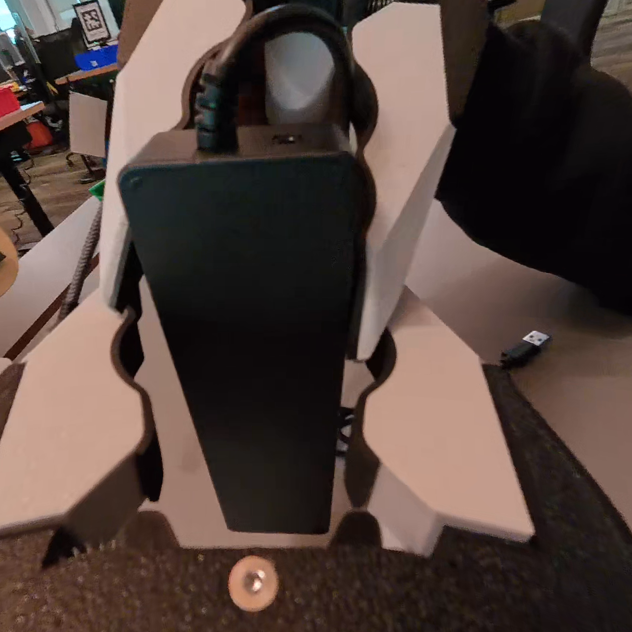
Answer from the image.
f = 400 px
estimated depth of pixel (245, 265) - 86 millimetres
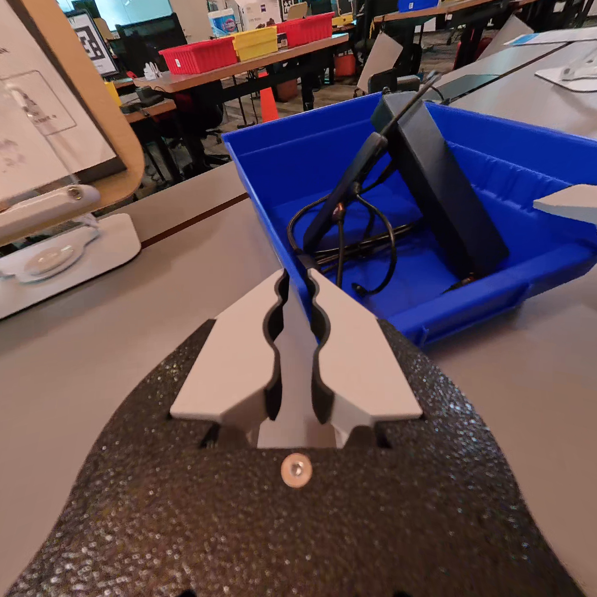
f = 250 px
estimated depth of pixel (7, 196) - 221 millimetres
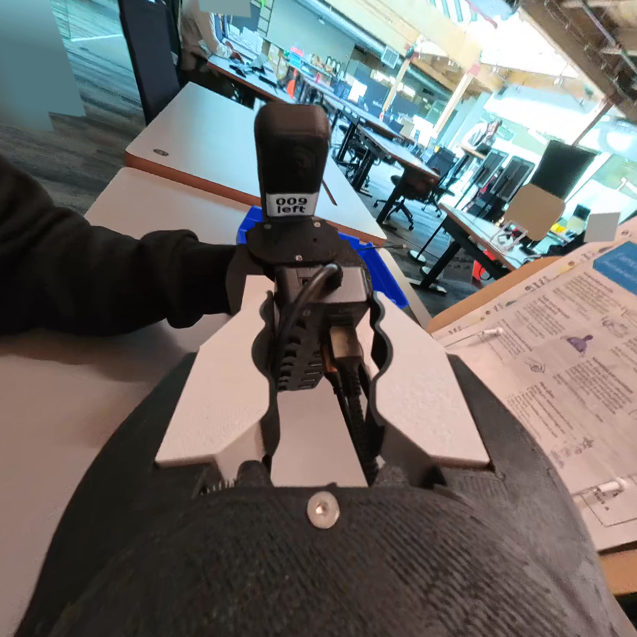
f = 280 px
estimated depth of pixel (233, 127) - 1155 millimetres
